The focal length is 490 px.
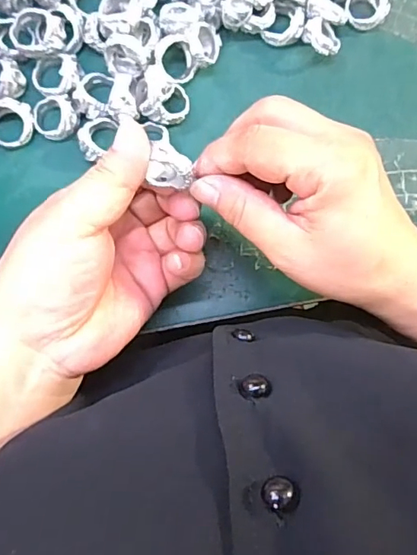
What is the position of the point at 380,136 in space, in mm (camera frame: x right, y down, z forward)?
(113, -92, 306)

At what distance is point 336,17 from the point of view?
297mm

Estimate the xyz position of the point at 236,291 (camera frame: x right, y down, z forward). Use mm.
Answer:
(18, 8, 300)

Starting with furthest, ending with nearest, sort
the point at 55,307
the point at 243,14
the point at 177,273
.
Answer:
the point at 243,14
the point at 177,273
the point at 55,307

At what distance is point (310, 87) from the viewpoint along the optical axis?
0.31 meters

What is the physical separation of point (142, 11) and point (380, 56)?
0.16 meters

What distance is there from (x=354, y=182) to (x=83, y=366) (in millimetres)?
142

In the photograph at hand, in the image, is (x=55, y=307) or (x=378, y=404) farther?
(x=55, y=307)

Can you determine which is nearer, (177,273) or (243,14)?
(177,273)

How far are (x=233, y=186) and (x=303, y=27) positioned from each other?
153 millimetres

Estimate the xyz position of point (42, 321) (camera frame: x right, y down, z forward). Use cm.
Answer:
(-6.6, 1.8, 20.9)

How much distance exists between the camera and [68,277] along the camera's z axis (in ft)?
0.67

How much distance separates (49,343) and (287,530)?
126 mm

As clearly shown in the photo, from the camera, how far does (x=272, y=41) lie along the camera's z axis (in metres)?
0.31

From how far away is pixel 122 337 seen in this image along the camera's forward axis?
0.770 ft

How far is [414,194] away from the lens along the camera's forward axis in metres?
0.30

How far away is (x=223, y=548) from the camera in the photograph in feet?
0.45

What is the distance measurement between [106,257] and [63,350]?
0.143 feet

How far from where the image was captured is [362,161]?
0.623 ft

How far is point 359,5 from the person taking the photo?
12.50 inches

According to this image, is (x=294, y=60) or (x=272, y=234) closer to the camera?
(x=272, y=234)

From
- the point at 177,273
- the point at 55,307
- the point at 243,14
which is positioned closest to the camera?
the point at 55,307

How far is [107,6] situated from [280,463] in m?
0.28
